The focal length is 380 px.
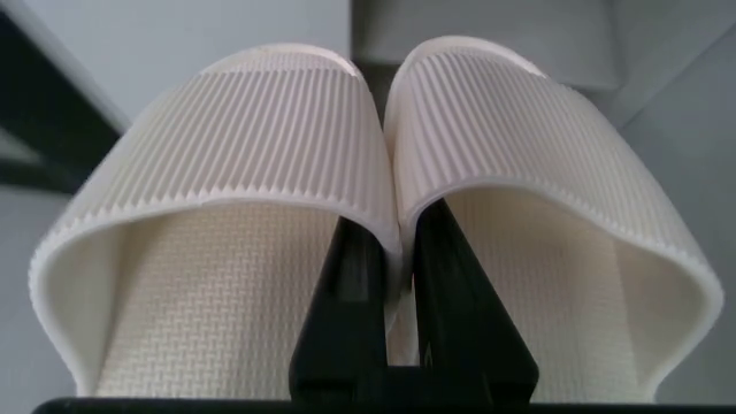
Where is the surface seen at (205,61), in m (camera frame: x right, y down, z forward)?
(-0.147, -0.134, 0.344)

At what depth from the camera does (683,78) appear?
0.321 metres

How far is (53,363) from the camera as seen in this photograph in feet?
2.282

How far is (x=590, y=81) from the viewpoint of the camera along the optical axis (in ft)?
1.347

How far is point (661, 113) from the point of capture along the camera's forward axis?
0.354 meters

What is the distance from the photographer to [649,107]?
0.354m

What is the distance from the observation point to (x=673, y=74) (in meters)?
0.321

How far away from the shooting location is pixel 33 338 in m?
0.719

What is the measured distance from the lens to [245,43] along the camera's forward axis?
0.324 m

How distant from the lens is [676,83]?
32.6 centimetres
